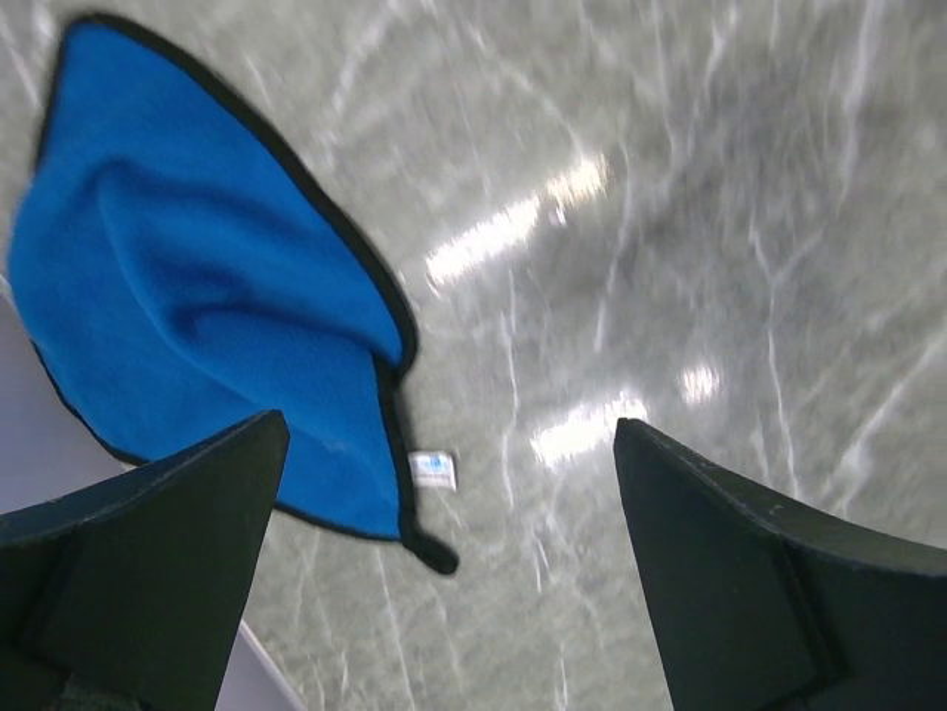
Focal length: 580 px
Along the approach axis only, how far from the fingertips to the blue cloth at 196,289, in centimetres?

Approximately 13 cm.

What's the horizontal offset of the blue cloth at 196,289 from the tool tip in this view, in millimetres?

138 mm left.

